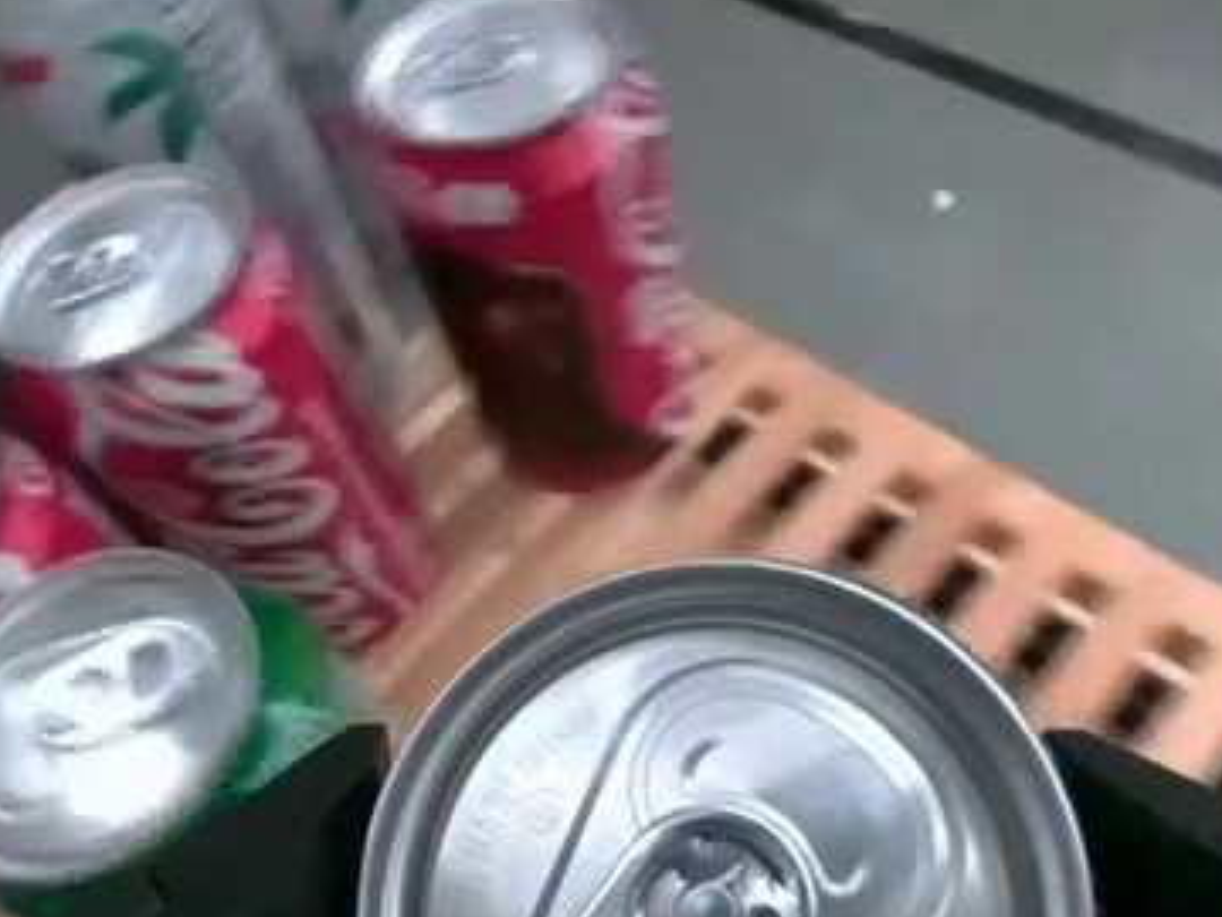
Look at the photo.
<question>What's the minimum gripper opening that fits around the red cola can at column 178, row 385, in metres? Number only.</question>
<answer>0.057</answer>
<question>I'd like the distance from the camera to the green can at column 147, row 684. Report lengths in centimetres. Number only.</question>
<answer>16.7</answer>
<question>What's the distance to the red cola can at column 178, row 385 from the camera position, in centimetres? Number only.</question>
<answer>20.7</answer>
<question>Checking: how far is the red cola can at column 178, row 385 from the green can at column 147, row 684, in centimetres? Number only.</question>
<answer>6.8</answer>
